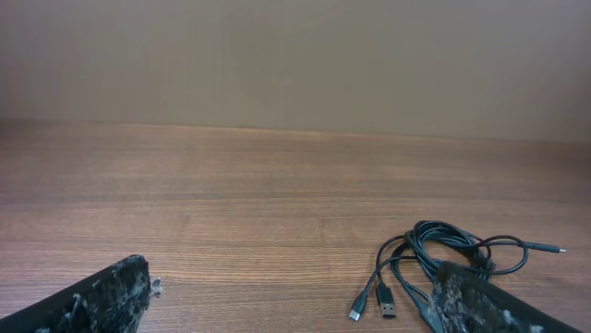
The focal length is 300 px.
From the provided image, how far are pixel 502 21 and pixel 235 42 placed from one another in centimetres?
48.7

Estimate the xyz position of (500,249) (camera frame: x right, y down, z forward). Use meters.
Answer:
(0.249, 0.099, 0.360)

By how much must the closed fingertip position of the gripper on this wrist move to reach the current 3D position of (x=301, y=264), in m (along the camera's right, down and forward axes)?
(0.007, 0.069, 0.223)

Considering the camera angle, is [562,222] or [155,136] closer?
[562,222]

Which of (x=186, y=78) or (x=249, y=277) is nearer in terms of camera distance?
(x=249, y=277)

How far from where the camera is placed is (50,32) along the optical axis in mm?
509

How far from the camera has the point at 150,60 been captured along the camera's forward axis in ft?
1.781

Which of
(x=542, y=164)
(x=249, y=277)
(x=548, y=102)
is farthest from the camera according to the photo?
(x=548, y=102)

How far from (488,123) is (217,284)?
64.8 centimetres

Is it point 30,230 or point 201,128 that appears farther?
point 201,128

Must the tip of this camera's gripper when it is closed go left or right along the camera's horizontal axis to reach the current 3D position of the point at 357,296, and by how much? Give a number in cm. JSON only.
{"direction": "right", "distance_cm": 6.0}

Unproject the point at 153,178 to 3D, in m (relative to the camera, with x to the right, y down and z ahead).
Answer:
(-0.207, 0.017, 0.434)

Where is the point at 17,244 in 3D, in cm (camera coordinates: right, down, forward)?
(-29.3, 8.1, 31.1)

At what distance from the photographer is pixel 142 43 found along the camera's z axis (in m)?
0.526

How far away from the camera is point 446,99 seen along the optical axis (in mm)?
615

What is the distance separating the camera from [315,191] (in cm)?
43.7

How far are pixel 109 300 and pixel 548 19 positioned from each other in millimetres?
754

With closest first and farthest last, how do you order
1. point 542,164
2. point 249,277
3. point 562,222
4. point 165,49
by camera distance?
point 249,277 → point 562,222 → point 165,49 → point 542,164

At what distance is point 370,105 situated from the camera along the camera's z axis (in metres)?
0.613

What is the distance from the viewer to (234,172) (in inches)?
18.35

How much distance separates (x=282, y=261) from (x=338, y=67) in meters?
0.394

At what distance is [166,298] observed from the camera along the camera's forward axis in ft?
0.888

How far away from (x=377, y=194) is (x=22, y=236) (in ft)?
1.424

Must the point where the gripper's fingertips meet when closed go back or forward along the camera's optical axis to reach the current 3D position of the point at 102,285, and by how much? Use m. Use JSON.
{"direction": "back", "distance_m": 0.022}

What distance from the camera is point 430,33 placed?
54.6 cm

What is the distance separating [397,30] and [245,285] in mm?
498

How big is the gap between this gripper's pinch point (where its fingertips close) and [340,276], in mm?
232
